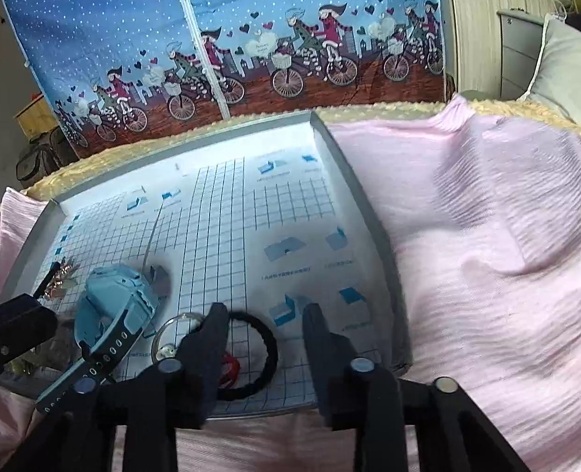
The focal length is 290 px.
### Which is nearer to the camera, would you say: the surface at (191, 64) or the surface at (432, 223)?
The surface at (432, 223) is closer to the camera.

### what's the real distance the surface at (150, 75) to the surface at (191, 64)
~15.3 centimetres

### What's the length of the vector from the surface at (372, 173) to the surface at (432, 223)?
About 8.0 centimetres apart.

